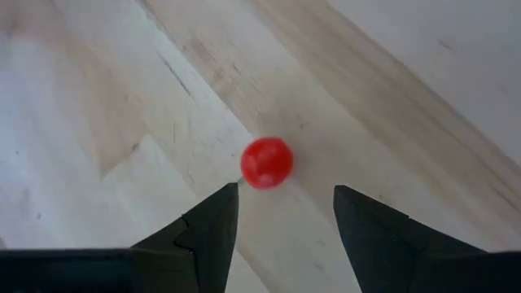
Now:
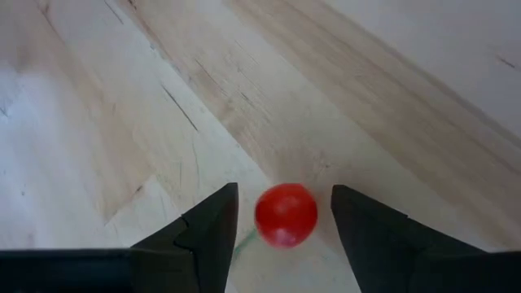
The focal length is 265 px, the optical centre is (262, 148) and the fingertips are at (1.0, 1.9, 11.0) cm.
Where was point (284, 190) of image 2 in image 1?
[266, 142]
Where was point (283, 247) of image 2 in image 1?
[264, 189]
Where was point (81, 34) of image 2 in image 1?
[78, 4]
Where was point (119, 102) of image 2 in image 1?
[115, 68]
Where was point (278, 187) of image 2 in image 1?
[261, 141]
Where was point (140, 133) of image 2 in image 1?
[136, 96]
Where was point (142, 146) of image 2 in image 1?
[138, 108]
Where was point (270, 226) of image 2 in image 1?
[253, 172]
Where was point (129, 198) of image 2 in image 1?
[125, 155]
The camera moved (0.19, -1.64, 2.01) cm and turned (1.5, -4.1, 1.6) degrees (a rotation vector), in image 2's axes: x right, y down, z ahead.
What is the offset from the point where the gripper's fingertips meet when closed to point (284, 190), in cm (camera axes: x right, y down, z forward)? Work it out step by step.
Match in image 1: (266, 142)
Lens distortion: small
With the camera's turn undone = (266, 142) rotated by (-1.5, 4.1, -1.6) degrees = (285, 149)
Shift in y = 149 - 190 = -41 px
Pixels from centre = 149 - 148 = 1 px
Depth = (focal length * move down - pixels from centre * move ahead) / shift = (265 * (-1.64) - 1 * 2.01) / (-41) = (-434.6 - 2.01) / (-41) = -436.61 / (-41) = 10.6 cm
Right of the camera = (x - centre x) * depth / focal length = (284 - 262) * 10.6 / 265 = 0.9 cm
Down from the camera = (y - centre y) * depth / focal length = (190 - 148) * 10.6 / 265 = 1.7 cm
From the fingertips = (right, down, depth) - fingertips = (0.9, 1.7, 10.6) - (1.0, 1.9, 11.0) = (-0.1, -0.2, -0.4) cm
Between the fingers? yes
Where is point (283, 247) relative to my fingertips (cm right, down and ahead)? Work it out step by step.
Match in image 1: (264, 189)
Lens distortion: small
With the camera's turn undone = (264, 189) rotated by (-1.5, 4.1, -1.6) degrees = (284, 196)
Shift in y = 196 - 247 = -51 px
Pixels from centre = 196 - 148 = 48 px
Depth = (focal length * move down - pixels from centre * move ahead) / shift = (265 * (-1.64) - 48 * 2.01) / (-51) = (-434.6 - 96.48) / (-51) = -531.08 / (-51) = 10.4 cm
Right of the camera = (x - centre x) * depth / focal length = (283 - 262) * 10.4 / 265 = 0.8 cm
Down from the camera = (y - centre y) * depth / focal length = (247 - 148) * 10.4 / 265 = 3.9 cm
From the fingertips = (right, down, depth) - fingertips = (0.8, 3.9, 10.4) - (1.0, 1.9, 11.0) = (-0.2, 2.0, -0.6) cm
Between the fingers? maybe
